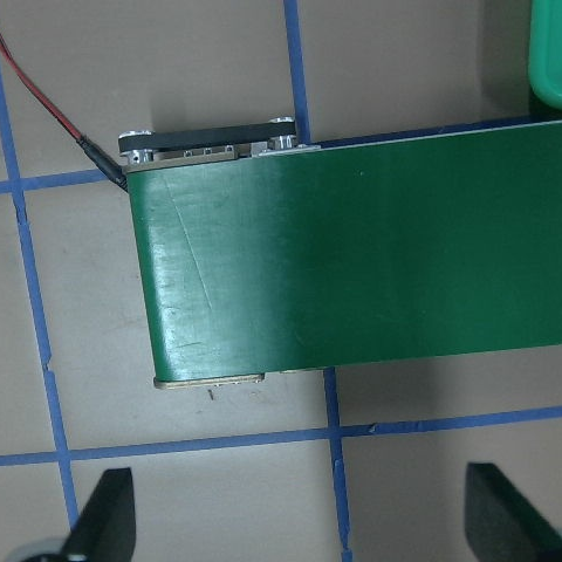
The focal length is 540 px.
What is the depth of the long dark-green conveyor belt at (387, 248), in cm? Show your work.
Real size: about 14.6 cm
Edge pixels: (375, 144), (400, 357)
Size in pixels = sqrt((400 - 375)^2 + (357 - 144)^2) = 214 px
Depth = focal length * real size / size in pixels = 540 * 14.6 / 214 = 36.8 cm
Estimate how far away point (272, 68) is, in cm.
42.1
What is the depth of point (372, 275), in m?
0.370
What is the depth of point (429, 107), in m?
0.420
